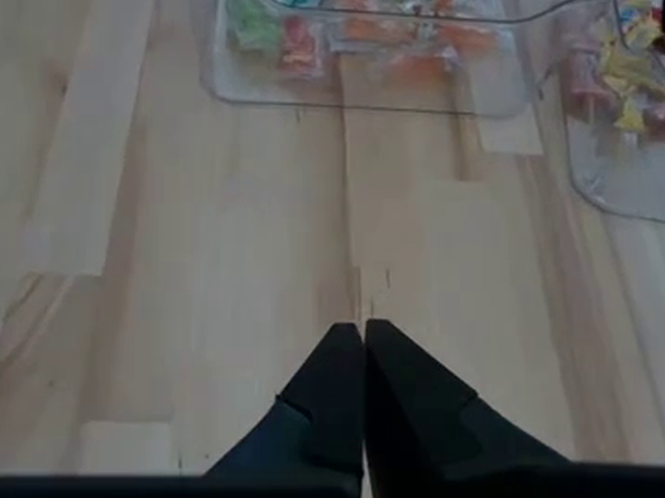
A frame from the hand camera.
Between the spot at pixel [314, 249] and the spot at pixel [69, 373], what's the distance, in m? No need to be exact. 0.15 metres.
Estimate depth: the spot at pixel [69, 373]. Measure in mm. 290 millimetres.
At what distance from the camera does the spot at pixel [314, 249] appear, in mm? 347 millimetres.
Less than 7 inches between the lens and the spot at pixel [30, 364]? Nope.
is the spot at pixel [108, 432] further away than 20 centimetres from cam Yep.
